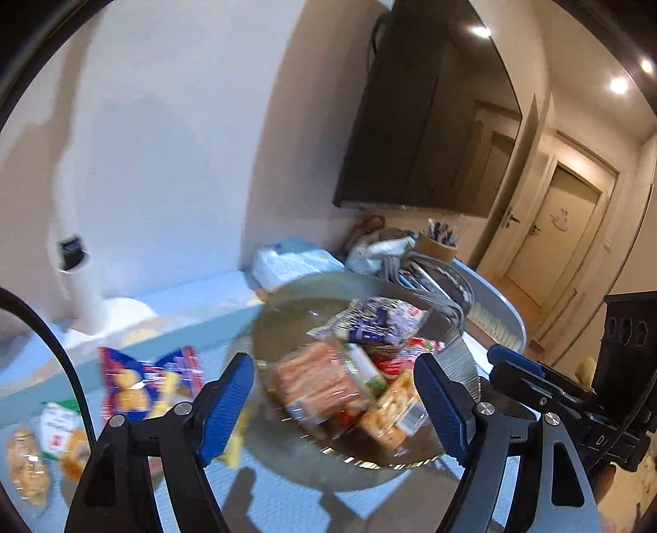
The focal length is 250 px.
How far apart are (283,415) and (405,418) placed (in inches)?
4.29

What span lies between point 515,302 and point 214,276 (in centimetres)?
340.1

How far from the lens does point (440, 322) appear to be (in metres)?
0.34

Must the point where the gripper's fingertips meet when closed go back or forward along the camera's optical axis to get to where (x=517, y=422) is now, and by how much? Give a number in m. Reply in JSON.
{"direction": "back", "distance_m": 0.069}

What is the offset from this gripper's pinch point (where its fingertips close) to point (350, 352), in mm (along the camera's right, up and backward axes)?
(20, -27, -109)

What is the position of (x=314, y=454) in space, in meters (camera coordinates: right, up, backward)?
(-0.015, -0.166, -0.215)

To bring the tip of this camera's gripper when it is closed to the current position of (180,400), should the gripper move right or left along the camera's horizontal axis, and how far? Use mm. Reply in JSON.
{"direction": "left", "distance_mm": 128}

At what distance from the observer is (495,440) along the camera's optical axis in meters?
0.06

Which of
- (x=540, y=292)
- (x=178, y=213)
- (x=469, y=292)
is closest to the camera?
(x=178, y=213)

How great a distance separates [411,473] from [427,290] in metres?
0.34

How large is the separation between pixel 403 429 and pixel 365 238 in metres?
0.40

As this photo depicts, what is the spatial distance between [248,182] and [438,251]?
0.39m

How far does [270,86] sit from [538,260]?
384.1 centimetres

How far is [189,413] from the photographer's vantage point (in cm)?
6.9

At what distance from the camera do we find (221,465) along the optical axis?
0.587 ft

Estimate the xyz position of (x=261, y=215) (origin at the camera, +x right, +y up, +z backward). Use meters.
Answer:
(-0.113, 0.122, -0.396)

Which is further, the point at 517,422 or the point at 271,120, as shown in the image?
the point at 271,120

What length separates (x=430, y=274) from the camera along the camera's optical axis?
1.604ft

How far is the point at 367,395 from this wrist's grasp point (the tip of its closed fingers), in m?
0.11

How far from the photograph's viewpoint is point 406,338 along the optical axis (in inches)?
10.35

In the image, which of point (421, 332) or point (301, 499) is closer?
point (301, 499)

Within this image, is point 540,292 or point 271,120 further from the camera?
point 540,292

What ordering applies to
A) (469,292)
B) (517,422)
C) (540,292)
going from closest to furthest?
(517,422) → (469,292) → (540,292)

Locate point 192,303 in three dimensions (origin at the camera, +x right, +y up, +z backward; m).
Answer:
(-0.206, -0.022, -0.340)

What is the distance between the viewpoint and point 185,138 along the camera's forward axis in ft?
0.78

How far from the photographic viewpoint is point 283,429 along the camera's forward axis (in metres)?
0.23

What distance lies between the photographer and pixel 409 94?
0.927 ft
